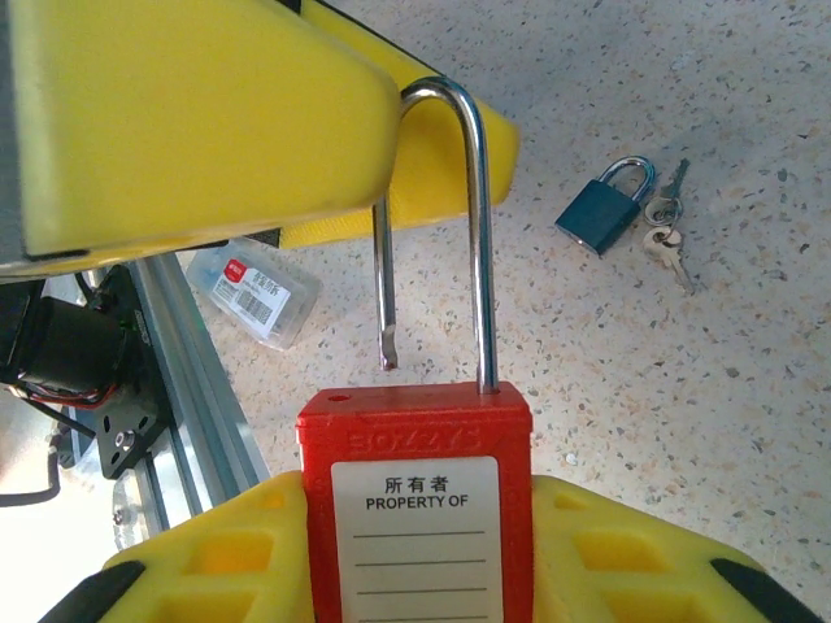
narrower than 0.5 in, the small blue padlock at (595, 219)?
No
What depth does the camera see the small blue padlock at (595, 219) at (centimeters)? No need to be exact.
About 20 cm
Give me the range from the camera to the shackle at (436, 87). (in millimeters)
About 89 mm
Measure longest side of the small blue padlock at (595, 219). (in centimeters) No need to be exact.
About 4 cm
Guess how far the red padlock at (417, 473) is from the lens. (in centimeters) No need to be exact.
About 8 cm
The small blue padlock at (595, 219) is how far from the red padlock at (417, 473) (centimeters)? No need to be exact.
About 16 cm
